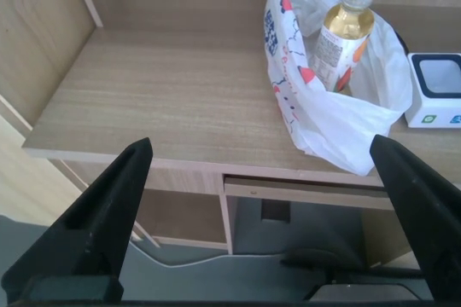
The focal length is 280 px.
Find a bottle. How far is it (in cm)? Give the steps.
Pixel: (347, 29)
Opposite edges: (320, 34), (364, 50)
Apparent size = √((364 - 320)² + (50 - 34)²) = 47 px
Physical size ≈ 6.8 cm
Distance from the camera = focal length × physical size / apparent size = 280 × 6.8 / 47 = 40.5 cm
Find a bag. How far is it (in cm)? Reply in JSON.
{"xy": [335, 122], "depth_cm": 34.2}
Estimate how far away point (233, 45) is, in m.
0.559
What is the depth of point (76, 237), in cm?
7.7
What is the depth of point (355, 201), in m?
0.512
